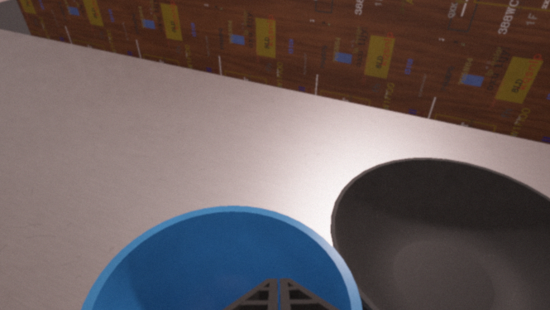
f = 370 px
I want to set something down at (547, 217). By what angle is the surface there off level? 68 degrees
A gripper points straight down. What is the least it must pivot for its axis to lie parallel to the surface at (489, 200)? 34 degrees
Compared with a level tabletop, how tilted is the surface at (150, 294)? 66 degrees
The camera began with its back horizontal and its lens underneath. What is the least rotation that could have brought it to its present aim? 53 degrees
